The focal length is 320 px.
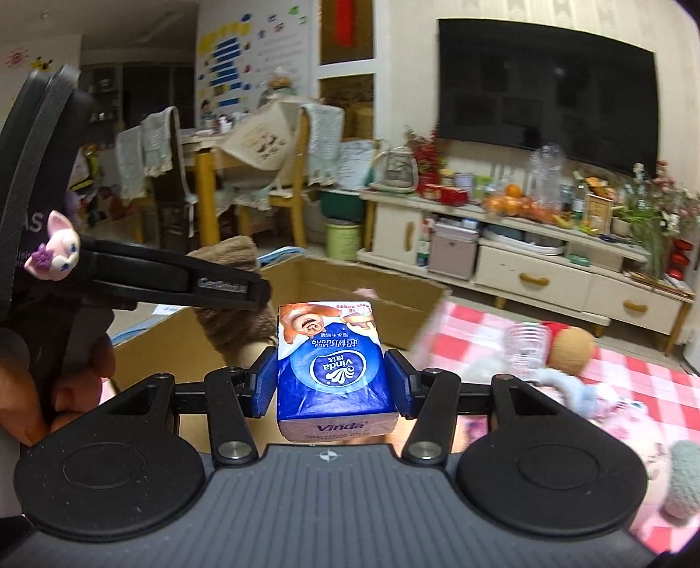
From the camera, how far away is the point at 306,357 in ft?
0.409

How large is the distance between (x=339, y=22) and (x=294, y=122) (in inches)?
36.21

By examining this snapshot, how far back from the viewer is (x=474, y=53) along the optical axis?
125.3 centimetres

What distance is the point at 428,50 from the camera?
150.6cm

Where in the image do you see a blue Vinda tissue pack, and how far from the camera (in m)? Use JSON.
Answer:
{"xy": [334, 372], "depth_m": 0.119}

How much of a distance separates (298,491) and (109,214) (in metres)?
3.986

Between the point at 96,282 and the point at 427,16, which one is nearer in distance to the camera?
the point at 96,282

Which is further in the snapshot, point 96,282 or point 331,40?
point 331,40

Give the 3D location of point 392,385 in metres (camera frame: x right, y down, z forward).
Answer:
(0.023, 0.037, 0.112)

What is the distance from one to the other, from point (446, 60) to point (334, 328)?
1812 millimetres

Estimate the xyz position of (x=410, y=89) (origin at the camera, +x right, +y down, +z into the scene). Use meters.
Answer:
(0.498, -1.160, 1.680)

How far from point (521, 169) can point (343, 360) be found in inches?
70.78

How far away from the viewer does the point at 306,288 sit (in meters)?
0.444

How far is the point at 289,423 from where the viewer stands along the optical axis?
108 millimetres

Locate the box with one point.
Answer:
[362, 301]

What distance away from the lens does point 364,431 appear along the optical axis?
0.113 metres

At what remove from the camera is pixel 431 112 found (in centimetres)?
166.1

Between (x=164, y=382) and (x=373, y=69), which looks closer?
(x=164, y=382)

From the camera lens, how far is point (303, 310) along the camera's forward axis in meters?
0.143
